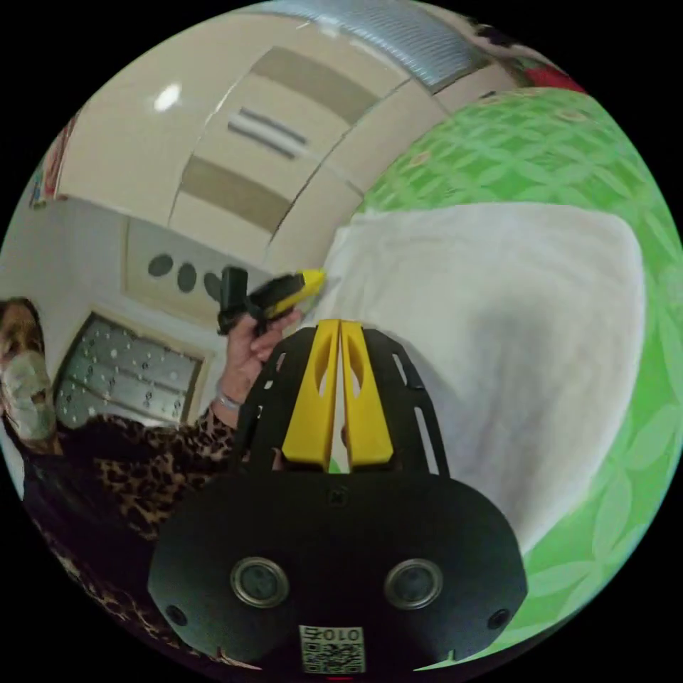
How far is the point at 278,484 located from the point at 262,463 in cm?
1.3

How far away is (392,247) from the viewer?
221 millimetres

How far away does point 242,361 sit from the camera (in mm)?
267

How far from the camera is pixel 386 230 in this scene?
9.58 inches

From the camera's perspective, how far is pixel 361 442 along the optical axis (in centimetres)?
6.4

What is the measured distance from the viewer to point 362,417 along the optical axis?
0.071 meters

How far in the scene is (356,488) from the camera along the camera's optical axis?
4.6cm

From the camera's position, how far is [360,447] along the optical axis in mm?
62

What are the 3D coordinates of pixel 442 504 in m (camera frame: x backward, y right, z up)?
(-0.041, 0.028, -0.043)

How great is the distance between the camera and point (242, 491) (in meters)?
0.044

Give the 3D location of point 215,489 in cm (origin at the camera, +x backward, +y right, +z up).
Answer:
(-4.2, -3.7, -4.1)

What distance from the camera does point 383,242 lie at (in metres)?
0.236

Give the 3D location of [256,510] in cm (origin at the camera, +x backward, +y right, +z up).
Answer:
(-4.0, -2.3, -4.4)
